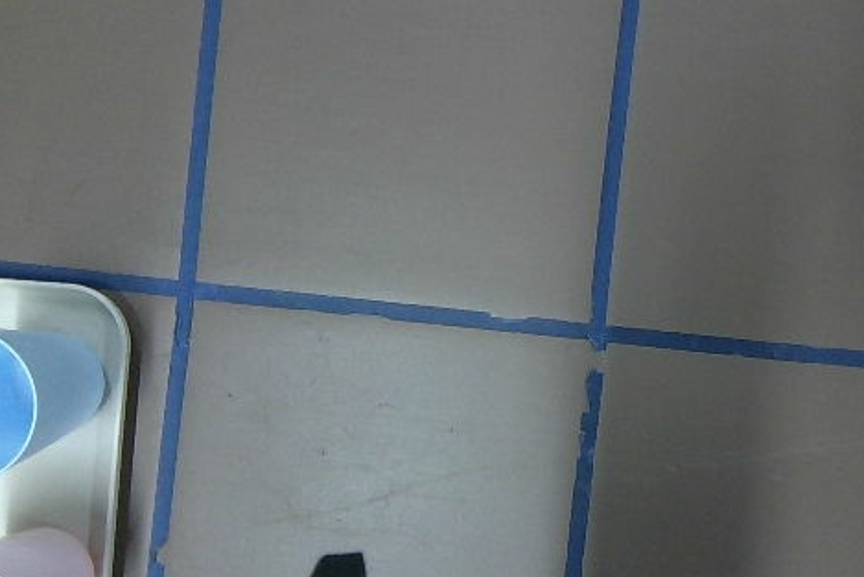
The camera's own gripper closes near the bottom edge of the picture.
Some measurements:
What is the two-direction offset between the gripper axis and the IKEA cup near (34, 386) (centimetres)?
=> Go 26.7 centimetres to the left and 3.1 centimetres down.
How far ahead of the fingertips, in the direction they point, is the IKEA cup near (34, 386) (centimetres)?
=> Around 24.6 centimetres to go.
